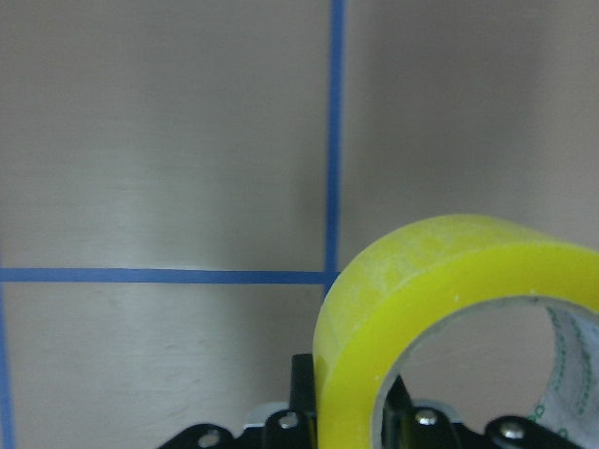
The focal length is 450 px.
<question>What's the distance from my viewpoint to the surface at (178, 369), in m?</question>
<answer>About 0.341 metres.</answer>
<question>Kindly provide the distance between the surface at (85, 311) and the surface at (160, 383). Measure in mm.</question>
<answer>About 77 millimetres.</answer>
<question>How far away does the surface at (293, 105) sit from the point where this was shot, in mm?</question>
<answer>About 315 millimetres.</answer>
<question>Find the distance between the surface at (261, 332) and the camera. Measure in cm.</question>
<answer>About 34.1 centimetres.</answer>
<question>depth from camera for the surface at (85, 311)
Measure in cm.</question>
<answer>About 32.7 centimetres.</answer>
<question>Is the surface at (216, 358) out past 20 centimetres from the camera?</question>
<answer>Yes.</answer>
